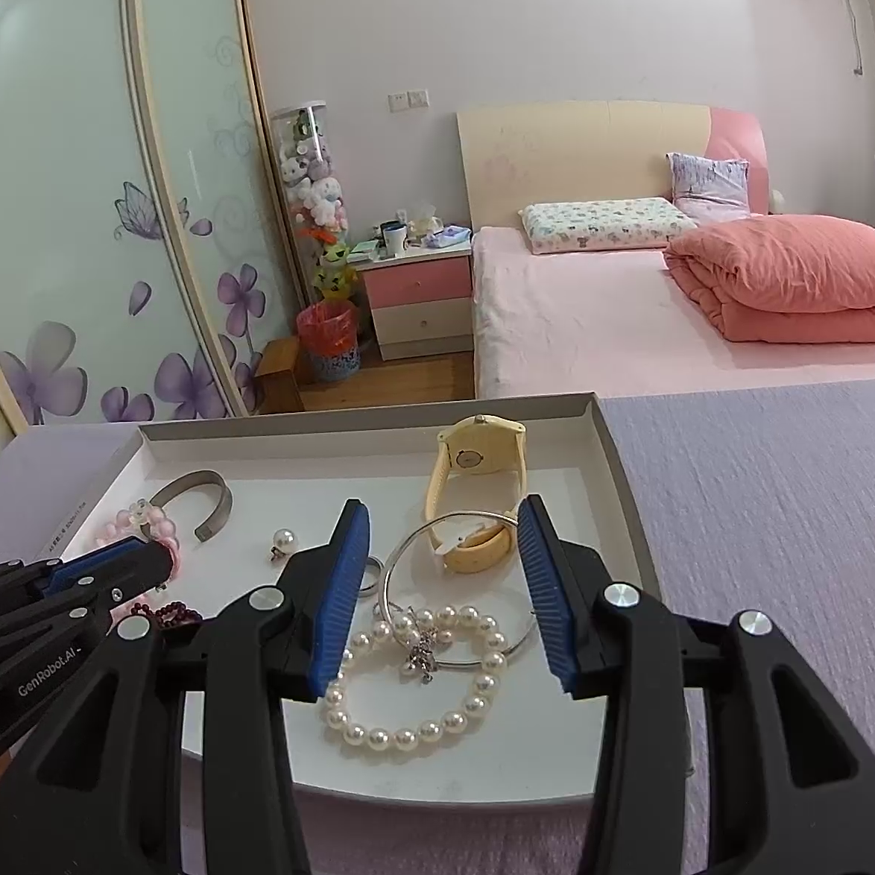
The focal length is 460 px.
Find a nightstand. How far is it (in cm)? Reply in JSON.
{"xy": [417, 294], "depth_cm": 185.4}
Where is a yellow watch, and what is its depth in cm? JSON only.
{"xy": [484, 443], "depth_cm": 24.1}
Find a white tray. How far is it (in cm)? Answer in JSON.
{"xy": [294, 469], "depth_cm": 28.1}
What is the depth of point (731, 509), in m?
0.203
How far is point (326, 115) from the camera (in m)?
1.774
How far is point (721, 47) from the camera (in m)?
1.410
